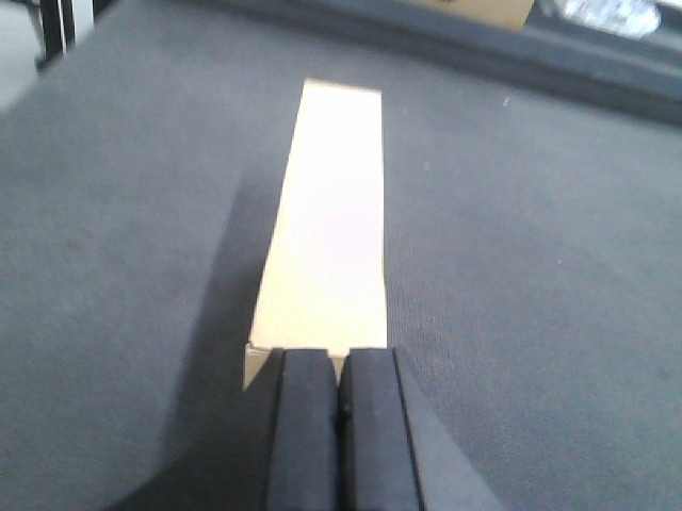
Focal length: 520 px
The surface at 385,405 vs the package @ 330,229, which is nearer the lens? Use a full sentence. Of the surface at 385,405 and the package @ 330,229, the camera is closer to the surface at 385,405.
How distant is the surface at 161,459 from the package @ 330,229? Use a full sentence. The 3D distance between the package @ 330,229 and the surface at 161,459 comes to 0.172 meters.
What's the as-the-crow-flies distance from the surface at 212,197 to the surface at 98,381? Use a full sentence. The surface at 212,197 and the surface at 98,381 sit about 0.211 meters from each other.
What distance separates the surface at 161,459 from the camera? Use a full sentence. Seen from the camera, the surface at 161,459 lies at a depth of 0.312 meters.
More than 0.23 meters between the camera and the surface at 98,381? yes
